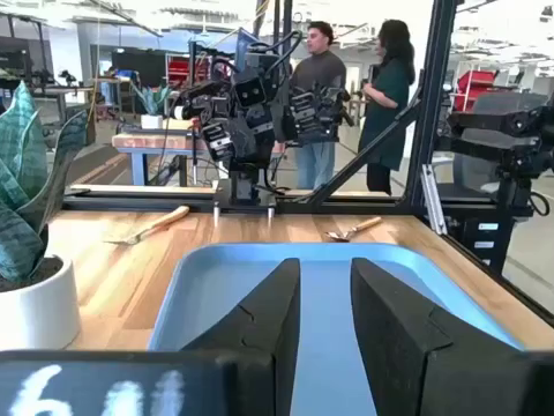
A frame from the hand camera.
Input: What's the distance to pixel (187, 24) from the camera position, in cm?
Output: 432.3
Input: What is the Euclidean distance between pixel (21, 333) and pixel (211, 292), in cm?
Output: 19.9
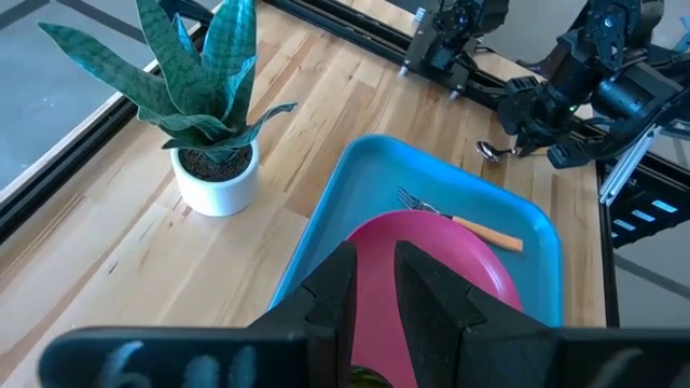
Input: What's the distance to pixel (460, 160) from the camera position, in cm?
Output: 59.0
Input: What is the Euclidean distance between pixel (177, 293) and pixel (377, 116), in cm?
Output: 39.9
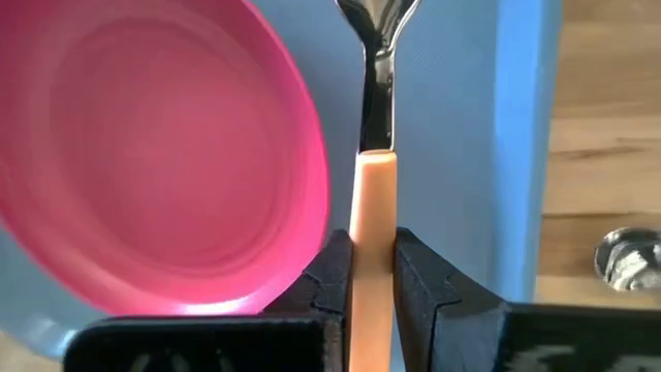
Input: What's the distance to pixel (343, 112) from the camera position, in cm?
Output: 19.9
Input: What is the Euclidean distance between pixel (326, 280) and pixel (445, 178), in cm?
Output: 14.8
